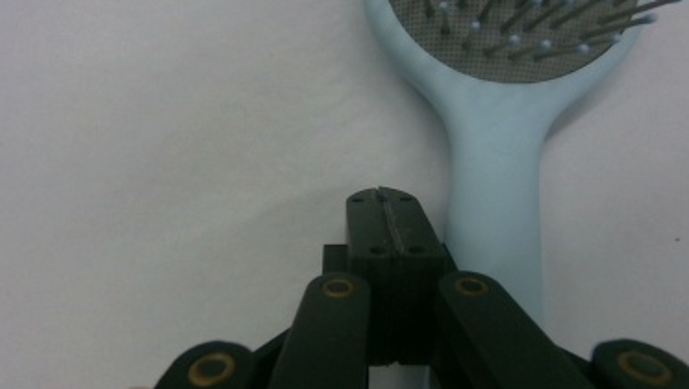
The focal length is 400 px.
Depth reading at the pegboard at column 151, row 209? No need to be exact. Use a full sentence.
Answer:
I'd need a view that shows the pegboard, and this one doesn't.
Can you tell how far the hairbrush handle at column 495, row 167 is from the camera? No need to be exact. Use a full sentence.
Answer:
The camera's distance to the hairbrush handle at column 495, row 167 comes out to 82 mm.
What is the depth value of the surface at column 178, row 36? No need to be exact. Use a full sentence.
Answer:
The distance from the camera to the surface at column 178, row 36 is 120 mm.
